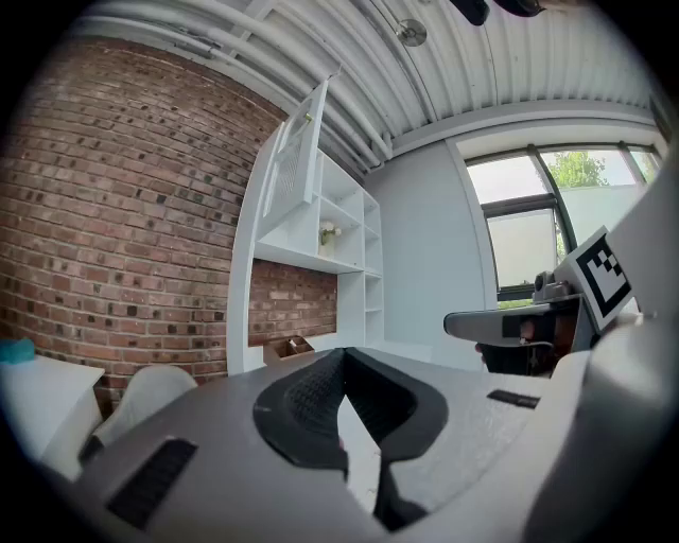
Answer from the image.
- which nearer the point at (x=216, y=278) vs the door at (x=300, y=159): the door at (x=300, y=159)
- Euclidean the door at (x=300, y=159)–the point at (x=216, y=278): 63.1 cm
- the point at (x=385, y=272) to the point at (x=376, y=234) straight line: 45.2 cm
- camera-to-point at (x=385, y=272) distance: 154.2 cm
- the point at (x=338, y=127) z-depth: 117.0 cm
